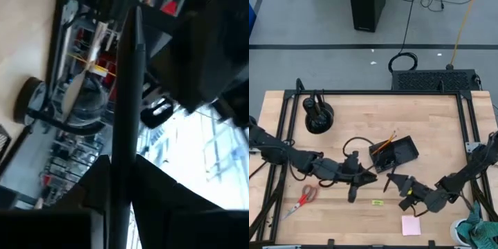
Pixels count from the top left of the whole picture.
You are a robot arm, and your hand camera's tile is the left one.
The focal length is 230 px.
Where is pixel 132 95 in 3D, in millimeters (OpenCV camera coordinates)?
(3, -11, 83)

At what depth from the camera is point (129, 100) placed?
0.272ft

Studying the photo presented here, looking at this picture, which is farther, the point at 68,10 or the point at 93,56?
the point at 93,56

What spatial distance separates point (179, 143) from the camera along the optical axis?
357.6 centimetres

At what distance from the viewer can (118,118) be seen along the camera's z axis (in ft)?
0.281

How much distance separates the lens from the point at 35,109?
0.571 metres

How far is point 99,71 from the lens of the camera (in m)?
2.966

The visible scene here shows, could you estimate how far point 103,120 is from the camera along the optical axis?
20.76 inches

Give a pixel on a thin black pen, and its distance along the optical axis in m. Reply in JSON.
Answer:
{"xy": [124, 90], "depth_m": 0.083}

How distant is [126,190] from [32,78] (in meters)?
0.520

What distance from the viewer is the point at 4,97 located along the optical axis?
42.9 cm

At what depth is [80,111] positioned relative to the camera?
1.550 ft

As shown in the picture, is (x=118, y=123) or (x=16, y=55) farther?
(x=16, y=55)

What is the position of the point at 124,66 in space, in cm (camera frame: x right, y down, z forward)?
(0.0, -2.0, 8.0)

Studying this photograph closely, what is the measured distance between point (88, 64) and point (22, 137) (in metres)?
1.874

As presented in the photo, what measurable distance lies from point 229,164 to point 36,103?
326.2 cm

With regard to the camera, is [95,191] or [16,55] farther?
[16,55]

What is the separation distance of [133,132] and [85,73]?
1.292ft
